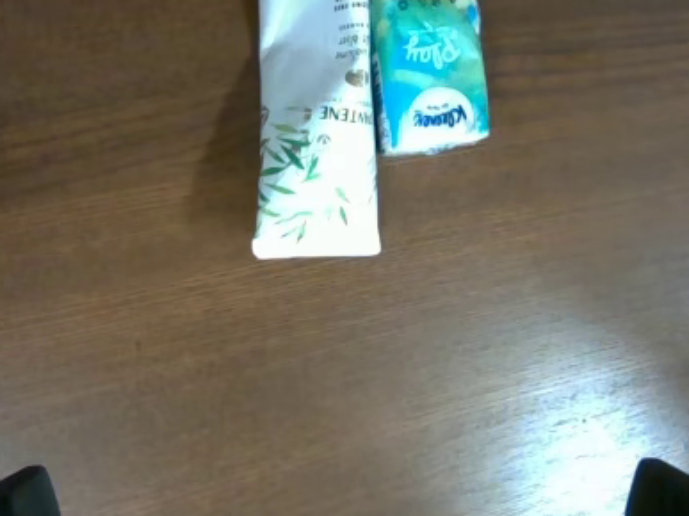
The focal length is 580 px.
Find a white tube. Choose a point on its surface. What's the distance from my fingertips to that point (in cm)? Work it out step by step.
Where the fingertips would meet: pixel (341, 496), depth: about 9.5 cm
White tube: pixel (316, 146), depth: about 26.2 cm
Forward = object depth - fingertip depth = 26.2 - 9.5 = 16.7 cm
Right of the fingertips: about -1.3 cm
Down from the fingertips: about -9.9 cm
Distance = sqrt(forward^2 + right^2 + down^2) = sqrt(16.7^2 + (-1.3)^2 + (-9.9)^2) = 19.5 cm
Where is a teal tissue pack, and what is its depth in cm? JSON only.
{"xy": [429, 86], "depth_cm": 28.2}
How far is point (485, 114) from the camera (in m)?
0.29
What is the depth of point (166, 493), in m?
0.30
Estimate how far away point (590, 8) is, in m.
0.33
